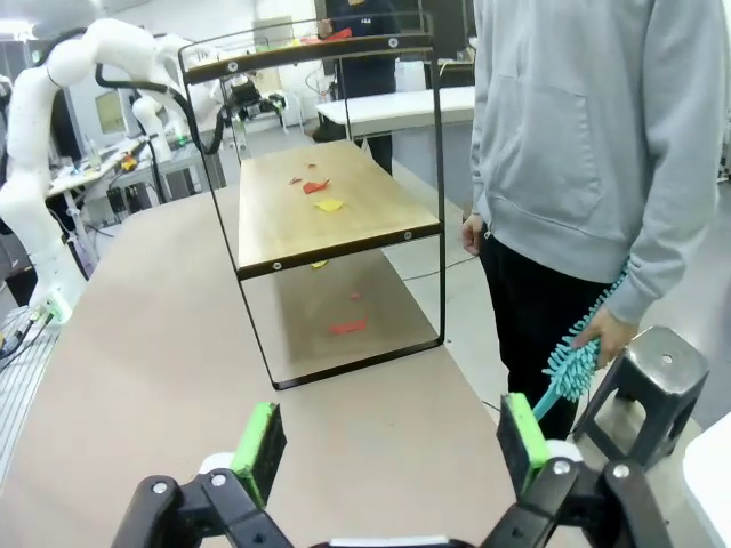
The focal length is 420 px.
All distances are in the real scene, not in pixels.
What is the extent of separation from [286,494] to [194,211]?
2.845 ft

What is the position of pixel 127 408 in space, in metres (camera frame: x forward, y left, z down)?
(0.475, 0.296, 0.160)

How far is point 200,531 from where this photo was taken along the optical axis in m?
0.10

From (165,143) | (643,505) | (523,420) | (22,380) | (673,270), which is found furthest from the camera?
(165,143)

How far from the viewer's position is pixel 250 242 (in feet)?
1.37

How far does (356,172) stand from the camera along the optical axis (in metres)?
0.53

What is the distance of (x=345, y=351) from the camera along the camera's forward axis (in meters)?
0.49

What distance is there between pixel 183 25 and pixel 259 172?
14.524ft

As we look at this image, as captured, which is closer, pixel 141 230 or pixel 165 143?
pixel 141 230

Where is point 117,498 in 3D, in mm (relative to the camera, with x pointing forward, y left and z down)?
(357, 254, 228)

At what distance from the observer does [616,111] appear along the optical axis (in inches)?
16.07

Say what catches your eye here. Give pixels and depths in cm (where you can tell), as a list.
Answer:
- teal duster [568,365]
- shelf [326,210]: 44.3 cm
- grey stool [644,377]: 81.4 cm

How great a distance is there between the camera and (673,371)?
78.0 centimetres

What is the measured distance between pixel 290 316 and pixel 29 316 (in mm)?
955

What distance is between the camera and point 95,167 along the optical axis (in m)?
2.19

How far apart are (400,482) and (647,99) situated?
50.1 centimetres

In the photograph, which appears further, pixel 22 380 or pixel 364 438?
pixel 22 380

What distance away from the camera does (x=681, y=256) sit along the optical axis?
0.39 meters
